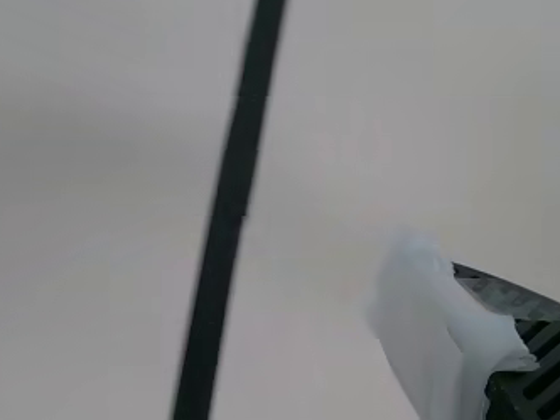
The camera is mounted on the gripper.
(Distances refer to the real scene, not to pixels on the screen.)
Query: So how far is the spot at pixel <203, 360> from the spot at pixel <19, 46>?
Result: 7.9 inches.
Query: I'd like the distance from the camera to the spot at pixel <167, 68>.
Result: 14.7 inches.
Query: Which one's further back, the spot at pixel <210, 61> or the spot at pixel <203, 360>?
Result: The spot at pixel <210, 61>.
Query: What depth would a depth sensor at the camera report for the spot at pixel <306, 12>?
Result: 16.0 inches.
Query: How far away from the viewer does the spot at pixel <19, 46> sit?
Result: 14.3 inches.
